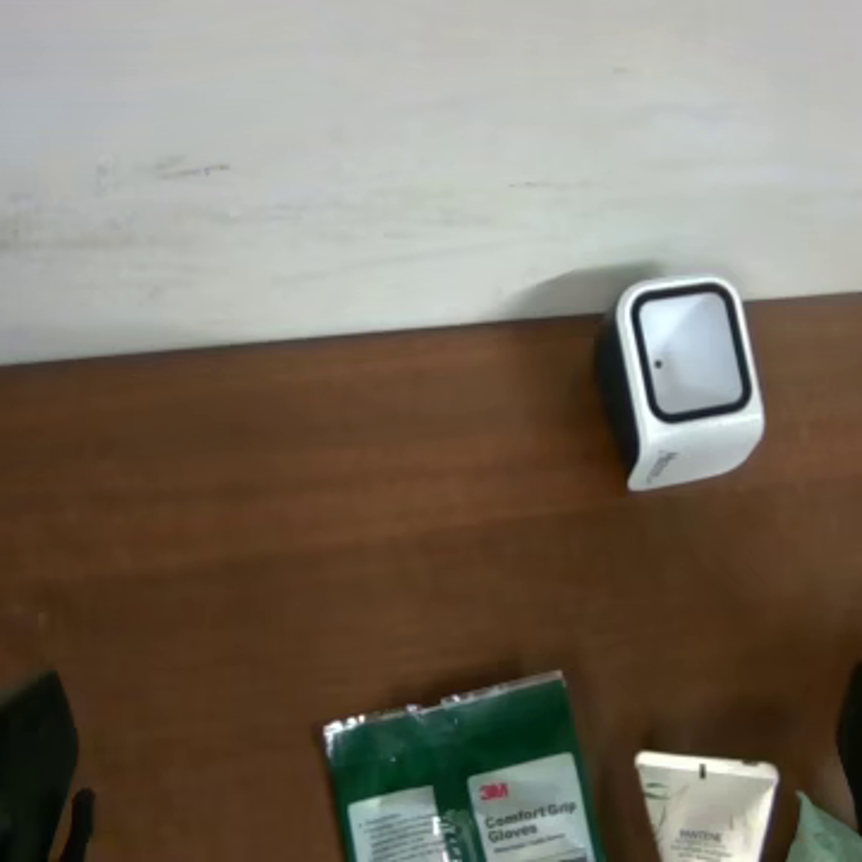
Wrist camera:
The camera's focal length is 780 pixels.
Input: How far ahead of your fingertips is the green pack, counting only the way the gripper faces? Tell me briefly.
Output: It's 23.7 cm.
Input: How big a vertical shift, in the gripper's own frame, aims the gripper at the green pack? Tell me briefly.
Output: Estimate: 29.2 cm down.
